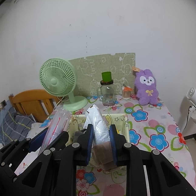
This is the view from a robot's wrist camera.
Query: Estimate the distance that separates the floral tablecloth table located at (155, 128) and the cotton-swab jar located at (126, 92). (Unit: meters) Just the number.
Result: 0.282
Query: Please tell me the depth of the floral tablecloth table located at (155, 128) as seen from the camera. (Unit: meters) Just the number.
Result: 0.322
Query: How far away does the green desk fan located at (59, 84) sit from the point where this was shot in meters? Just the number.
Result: 0.430
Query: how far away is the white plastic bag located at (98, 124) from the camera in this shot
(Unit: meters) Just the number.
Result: 0.120
